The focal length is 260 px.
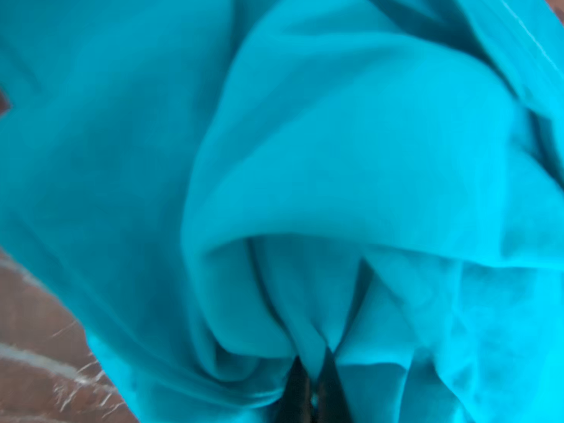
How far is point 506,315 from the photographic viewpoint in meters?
0.084

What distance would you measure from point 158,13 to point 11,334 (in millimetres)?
130

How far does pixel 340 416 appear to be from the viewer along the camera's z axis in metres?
0.060

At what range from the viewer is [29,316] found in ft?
0.388

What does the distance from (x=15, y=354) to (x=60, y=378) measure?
1.9 centimetres

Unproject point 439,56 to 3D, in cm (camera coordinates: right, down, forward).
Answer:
(4.7, -4.3, 7.2)

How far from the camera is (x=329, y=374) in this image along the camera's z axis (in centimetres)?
7.5

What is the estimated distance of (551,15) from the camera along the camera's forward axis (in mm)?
94

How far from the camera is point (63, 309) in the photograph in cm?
11.8

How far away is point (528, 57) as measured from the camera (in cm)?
8.8

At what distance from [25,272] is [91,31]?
0.089 meters

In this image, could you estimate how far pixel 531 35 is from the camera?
92 millimetres

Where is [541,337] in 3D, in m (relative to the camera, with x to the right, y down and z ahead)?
(0.098, 0.044, 0.084)

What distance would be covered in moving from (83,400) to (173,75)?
136 millimetres

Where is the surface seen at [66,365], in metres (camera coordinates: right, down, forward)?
(-0.091, 0.062, 0.123)

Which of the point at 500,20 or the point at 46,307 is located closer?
the point at 500,20

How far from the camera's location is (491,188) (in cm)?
7.5

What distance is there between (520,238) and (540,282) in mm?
22

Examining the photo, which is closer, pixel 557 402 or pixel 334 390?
pixel 334 390

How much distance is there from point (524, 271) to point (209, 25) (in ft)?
0.435
